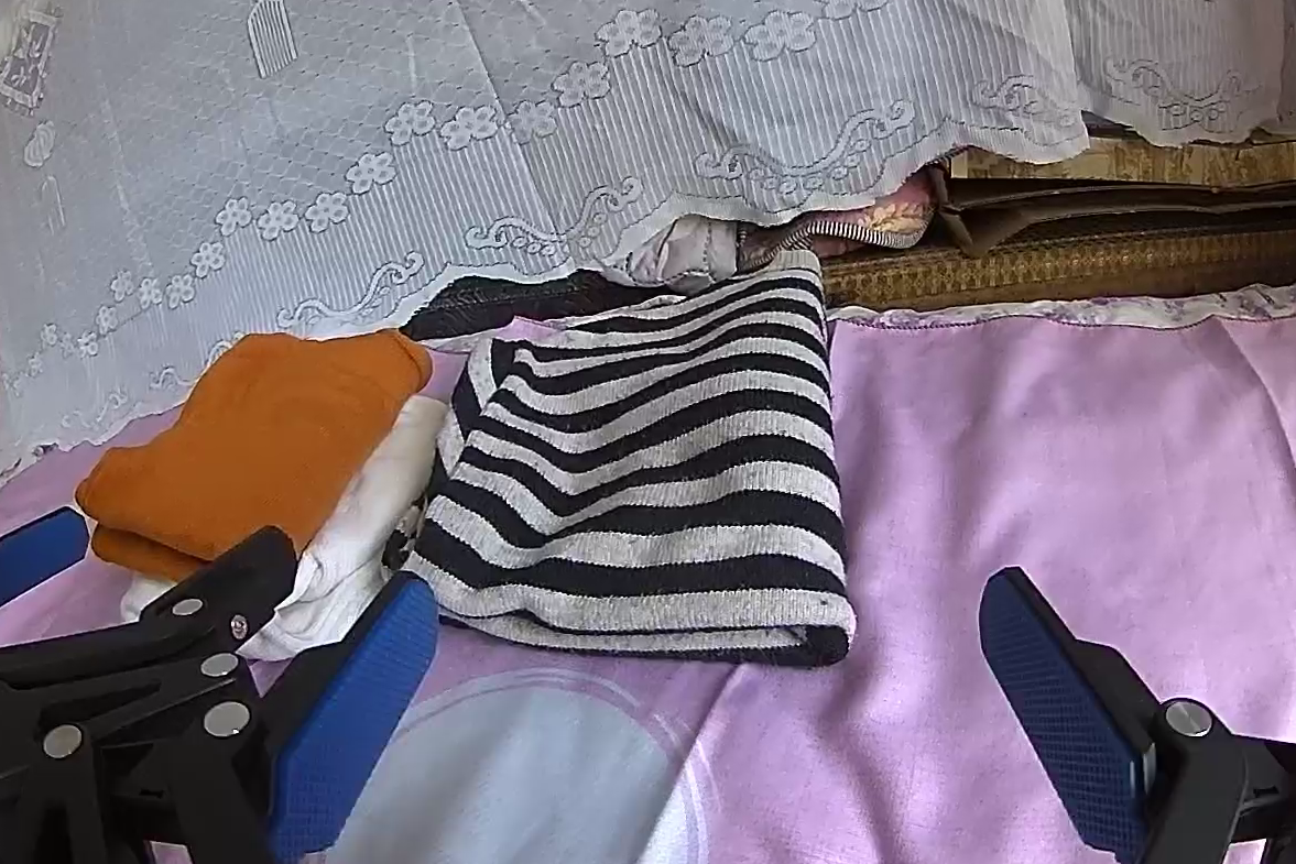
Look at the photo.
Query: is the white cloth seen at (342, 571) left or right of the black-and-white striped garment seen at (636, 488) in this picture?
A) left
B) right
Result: A
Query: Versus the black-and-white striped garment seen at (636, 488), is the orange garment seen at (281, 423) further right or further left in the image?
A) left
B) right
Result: A
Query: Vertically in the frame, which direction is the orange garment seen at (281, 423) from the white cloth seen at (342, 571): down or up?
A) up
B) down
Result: A
